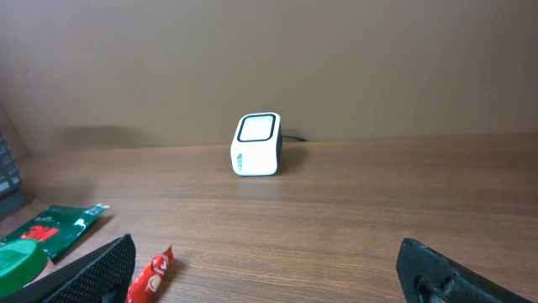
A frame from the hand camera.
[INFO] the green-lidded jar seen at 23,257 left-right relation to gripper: left
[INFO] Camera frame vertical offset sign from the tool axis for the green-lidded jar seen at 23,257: down
